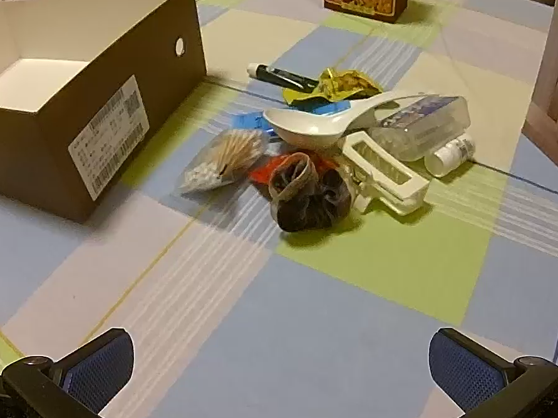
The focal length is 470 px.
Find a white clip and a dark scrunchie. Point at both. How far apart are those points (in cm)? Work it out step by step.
White clip: pixel (381, 175), depth ≈ 37.0 cm
Dark scrunchie: pixel (310, 197), depth ≈ 34.0 cm
Difference in the image plane ≈ 6.3 cm
Depth difference = 37.0 − 34.0 = 3.0 cm
Distance = √(difference in the image plane² + depth difference²) = √(6.3² + 3.0²) = 7.0 cm
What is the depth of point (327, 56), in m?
0.544
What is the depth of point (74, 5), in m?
0.517
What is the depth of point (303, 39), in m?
0.577
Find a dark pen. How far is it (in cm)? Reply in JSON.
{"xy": [281, 75], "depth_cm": 50.4}
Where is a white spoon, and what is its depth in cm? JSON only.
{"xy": [315, 121], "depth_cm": 41.9}
